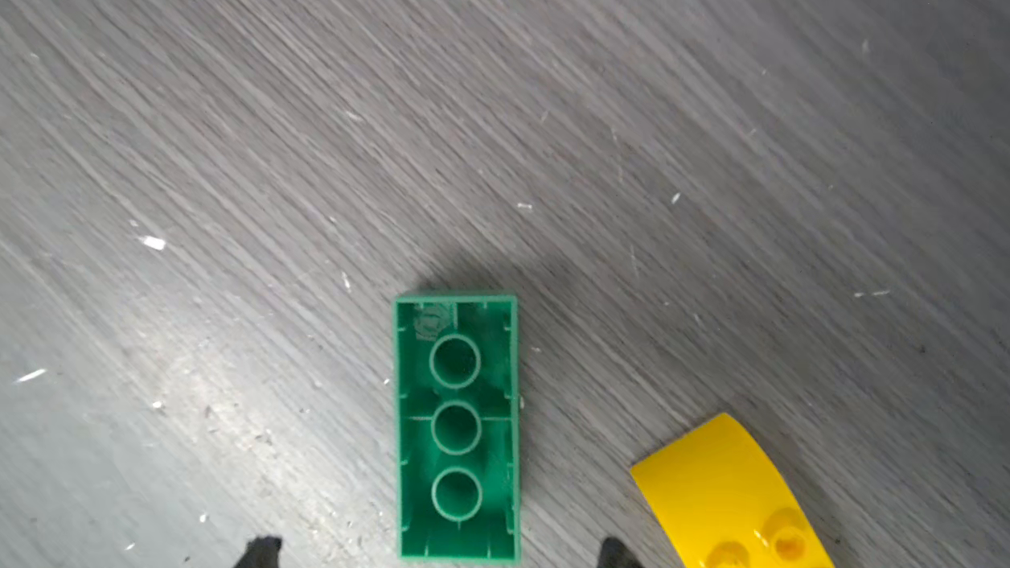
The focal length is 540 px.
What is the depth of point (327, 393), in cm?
16.2
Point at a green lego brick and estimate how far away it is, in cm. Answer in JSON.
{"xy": [455, 333], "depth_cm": 14.1}
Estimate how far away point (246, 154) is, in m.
0.163
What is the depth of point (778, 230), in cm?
15.1
